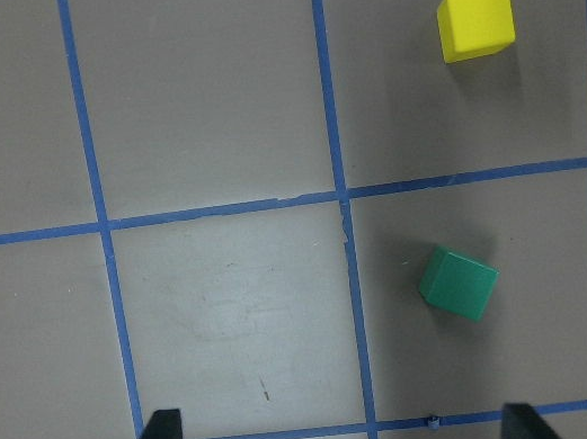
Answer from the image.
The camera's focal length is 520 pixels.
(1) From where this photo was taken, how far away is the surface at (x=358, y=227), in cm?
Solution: Approximately 50.4 cm.
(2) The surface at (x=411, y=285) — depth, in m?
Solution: Approximately 0.506 m.
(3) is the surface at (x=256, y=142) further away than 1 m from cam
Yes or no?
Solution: No.
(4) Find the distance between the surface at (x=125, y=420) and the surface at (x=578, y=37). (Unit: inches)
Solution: Roughly 22.7 in in a straight line.
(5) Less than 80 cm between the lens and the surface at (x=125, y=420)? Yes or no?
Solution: Yes.
